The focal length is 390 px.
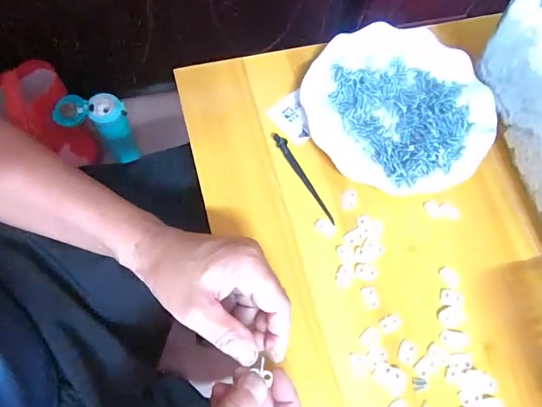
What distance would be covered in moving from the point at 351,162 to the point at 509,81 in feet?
0.524

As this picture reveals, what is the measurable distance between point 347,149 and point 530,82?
16.3 cm

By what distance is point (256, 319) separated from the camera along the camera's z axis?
1.014ft

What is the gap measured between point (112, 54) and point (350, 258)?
25.10 inches

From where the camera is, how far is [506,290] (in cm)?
36.9

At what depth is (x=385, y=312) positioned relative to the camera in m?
0.350

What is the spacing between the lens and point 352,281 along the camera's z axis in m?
0.356

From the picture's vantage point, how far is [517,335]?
1.174ft

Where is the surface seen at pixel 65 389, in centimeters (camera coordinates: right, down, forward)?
(-20.0, 18.1, 36.2)

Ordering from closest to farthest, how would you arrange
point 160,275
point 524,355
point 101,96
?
point 160,275
point 524,355
point 101,96

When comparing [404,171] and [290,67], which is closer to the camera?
[404,171]

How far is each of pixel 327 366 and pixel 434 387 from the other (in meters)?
0.091

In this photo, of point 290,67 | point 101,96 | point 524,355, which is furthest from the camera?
point 101,96

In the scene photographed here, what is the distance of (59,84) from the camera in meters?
0.703

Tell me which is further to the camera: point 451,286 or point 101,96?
point 101,96

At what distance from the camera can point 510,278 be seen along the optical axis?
37.4 cm

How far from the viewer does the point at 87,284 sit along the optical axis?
0.403 metres

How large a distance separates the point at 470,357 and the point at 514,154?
0.660ft

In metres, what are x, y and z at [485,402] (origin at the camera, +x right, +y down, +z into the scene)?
(0.181, 0.168, 0.332)

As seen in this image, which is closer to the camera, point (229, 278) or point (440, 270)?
point (229, 278)

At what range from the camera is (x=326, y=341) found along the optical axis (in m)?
0.346

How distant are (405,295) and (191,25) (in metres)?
0.644

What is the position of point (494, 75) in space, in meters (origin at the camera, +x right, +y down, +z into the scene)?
(0.216, -0.123, 0.398)
